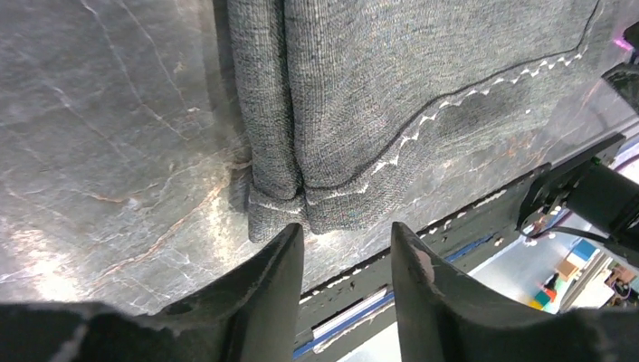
Distance of the spot at pixel (233, 264) relative to the spot at pixel (100, 126) (centimeters)? Roughly is fine. Answer: 9 cm
Which of the spot at pixel (233, 264) and the spot at pixel (91, 169) is at the front, depth-wise? Answer: the spot at pixel (91, 169)
Is the spot at pixel (512, 40) located more distant from the camera compared to the spot at pixel (526, 252)? Answer: no
What's the depth of the spot at pixel (100, 126) in this frame (centimeters)? Roughly is fine. Answer: 12 cm
Please report the distance between the lens and the spot at pixel (431, 109). Answer in centimeters. Roughly is fine. Answer: 20 cm
